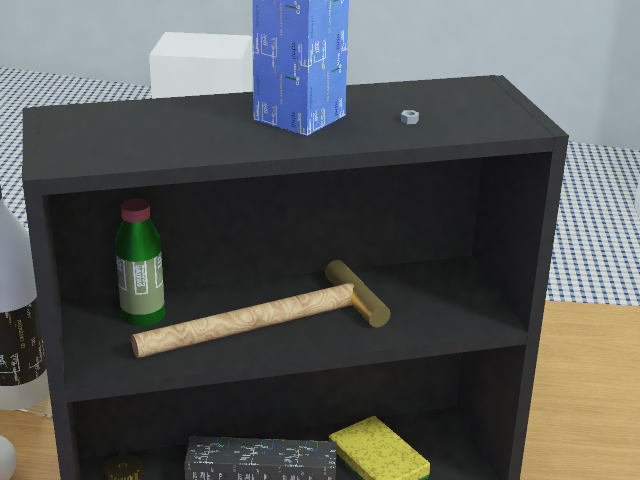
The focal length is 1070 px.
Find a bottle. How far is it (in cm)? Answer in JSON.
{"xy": [139, 265], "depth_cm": 113.3}
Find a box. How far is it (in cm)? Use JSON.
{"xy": [259, 459], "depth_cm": 127.2}
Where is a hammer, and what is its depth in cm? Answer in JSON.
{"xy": [269, 314], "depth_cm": 115.9}
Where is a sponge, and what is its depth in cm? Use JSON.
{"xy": [378, 453], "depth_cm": 131.0}
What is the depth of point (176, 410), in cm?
132.7
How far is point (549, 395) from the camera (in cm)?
148.3
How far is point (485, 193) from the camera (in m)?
1.256
